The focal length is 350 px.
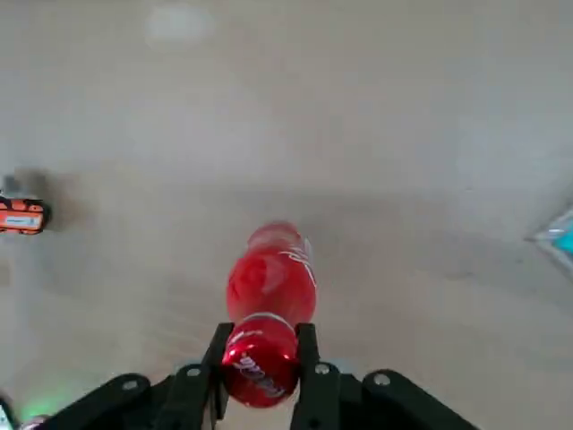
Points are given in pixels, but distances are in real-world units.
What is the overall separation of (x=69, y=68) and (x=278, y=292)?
0.72 meters

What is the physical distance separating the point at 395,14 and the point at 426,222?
0.26 metres

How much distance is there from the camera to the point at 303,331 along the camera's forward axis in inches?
5.36

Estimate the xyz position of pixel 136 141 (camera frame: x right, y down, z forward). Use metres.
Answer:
(-0.267, -0.132, 0.609)

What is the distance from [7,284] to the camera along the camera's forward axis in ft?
2.64

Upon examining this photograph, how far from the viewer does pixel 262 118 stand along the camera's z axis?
1.679 feet

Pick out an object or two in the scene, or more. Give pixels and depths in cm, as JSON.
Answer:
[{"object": "small red-labelled plastic Coca-Cola bottle", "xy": [269, 287], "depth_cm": 16.7}]

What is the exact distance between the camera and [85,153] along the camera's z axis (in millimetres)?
661

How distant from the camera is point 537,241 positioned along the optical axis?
1.289 ft

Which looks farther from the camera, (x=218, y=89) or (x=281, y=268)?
(x=218, y=89)

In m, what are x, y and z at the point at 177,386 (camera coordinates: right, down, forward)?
(-0.032, 0.050, 0.101)

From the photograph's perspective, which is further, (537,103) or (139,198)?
(139,198)

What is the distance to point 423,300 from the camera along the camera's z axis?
0.45 m

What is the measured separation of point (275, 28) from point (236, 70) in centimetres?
8.2

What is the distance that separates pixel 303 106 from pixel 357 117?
0.08 metres

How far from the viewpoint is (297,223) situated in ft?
1.66

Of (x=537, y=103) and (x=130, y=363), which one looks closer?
(x=537, y=103)

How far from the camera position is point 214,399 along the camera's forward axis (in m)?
0.11
